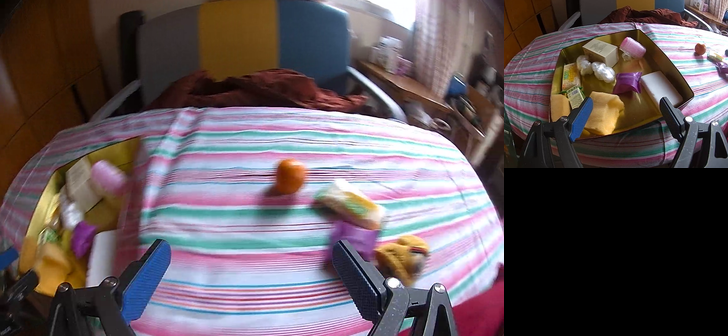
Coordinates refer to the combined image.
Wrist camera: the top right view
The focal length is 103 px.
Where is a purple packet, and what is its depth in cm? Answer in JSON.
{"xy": [627, 83], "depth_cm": 20.9}
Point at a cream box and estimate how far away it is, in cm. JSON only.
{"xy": [601, 53], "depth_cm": 25.2}
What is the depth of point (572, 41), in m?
0.409
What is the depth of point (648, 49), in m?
0.310
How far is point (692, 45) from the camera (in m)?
0.375
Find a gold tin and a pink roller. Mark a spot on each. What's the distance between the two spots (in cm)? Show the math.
Gold tin: pixel (670, 63), depth ~ 22.2 cm
Pink roller: pixel (633, 47), depth ~ 26.5 cm
Gap across the image ~ 9.4 cm
Depth gap = 26.5 - 22.2 = 4.3 cm
Straight-line distance = sqrt(gap across the image**2 + depth gap**2) = sqrt(9.4**2 + 4.3**2) = 10.3 cm
